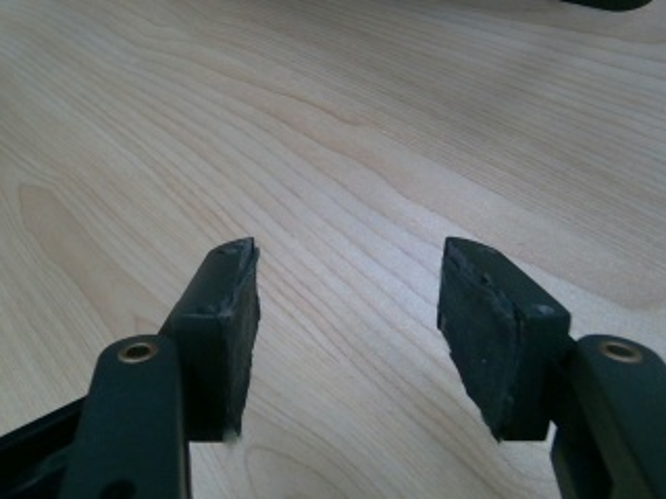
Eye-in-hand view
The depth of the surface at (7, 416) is 18.9 cm.
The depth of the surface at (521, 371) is 7.4 cm.
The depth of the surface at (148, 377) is 6.2 cm.
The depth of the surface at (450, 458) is 14.1 cm.
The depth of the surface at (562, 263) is 15.7 cm.
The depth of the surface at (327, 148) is 20.3 cm.
